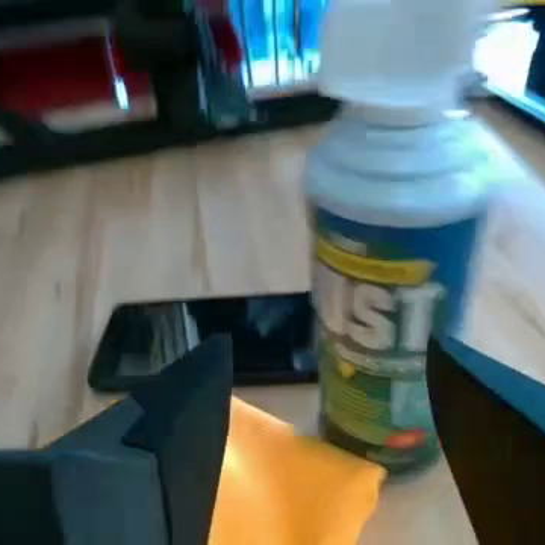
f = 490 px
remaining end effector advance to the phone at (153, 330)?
21 cm

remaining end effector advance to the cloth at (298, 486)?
8 cm

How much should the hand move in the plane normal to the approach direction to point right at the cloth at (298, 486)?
1 cm to the left and 11 cm down

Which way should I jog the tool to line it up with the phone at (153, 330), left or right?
left

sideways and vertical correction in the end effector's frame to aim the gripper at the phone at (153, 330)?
11 cm to the left and 10 cm down

